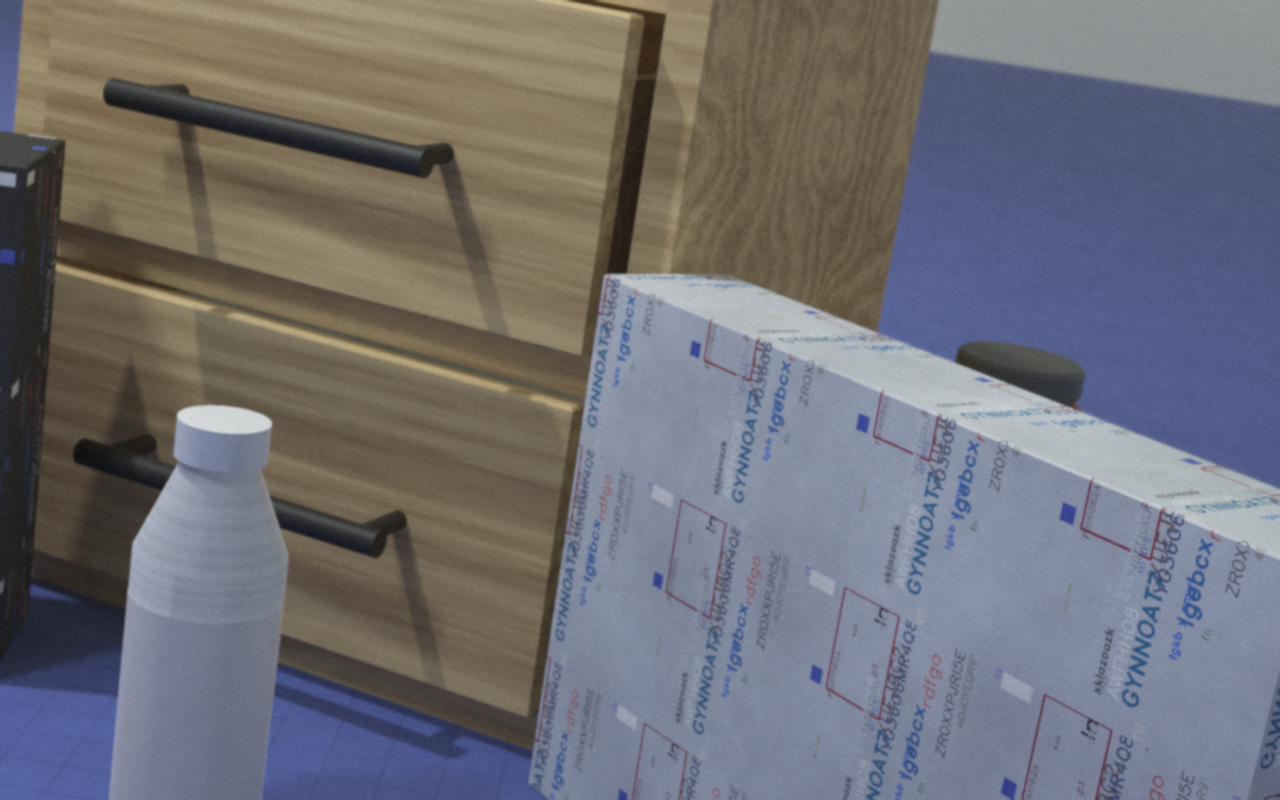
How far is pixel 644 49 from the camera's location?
1.016 metres

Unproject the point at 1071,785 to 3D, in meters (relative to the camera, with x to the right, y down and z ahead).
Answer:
(0.119, 0.106, 0.558)

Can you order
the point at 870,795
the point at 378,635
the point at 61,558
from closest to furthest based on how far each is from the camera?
1. the point at 870,795
2. the point at 378,635
3. the point at 61,558

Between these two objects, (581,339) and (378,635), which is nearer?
(581,339)

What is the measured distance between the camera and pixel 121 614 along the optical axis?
0.868 metres

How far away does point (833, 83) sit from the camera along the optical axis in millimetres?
850

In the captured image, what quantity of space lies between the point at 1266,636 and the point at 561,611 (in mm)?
305

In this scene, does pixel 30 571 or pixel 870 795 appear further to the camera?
pixel 30 571

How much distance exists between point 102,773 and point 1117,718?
37.2 centimetres

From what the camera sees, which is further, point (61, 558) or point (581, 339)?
point (61, 558)

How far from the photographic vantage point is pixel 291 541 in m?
0.816

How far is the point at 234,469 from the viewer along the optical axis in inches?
25.32

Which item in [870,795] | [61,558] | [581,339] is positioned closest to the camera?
[870,795]

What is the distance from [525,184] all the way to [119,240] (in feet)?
0.658

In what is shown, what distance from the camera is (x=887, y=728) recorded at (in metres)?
0.614

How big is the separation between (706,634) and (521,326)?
146mm

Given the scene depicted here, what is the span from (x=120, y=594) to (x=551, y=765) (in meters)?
0.231

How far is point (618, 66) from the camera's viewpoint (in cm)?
72.0

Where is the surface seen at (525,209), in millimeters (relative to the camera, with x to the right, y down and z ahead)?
(-42, -70, 746)

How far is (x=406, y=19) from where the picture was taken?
2.471ft

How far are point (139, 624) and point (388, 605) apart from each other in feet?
0.534

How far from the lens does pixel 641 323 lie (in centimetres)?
70.2

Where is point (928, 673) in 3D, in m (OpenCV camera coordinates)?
(0.085, 0.081, 0.599)
